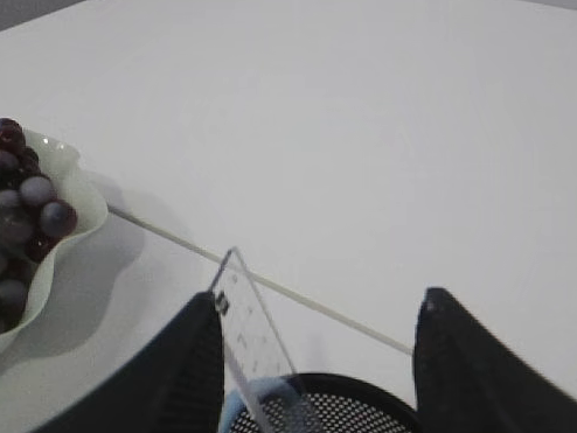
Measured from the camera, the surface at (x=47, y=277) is 28 cm away.
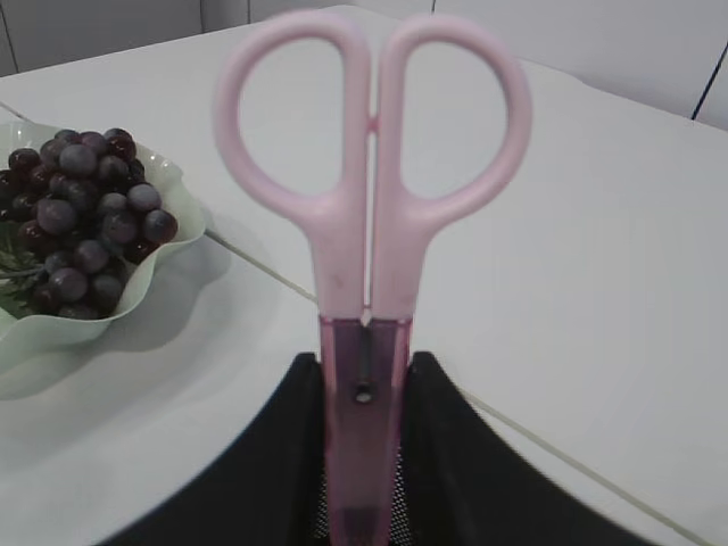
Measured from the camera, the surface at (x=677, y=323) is 38 cm away.
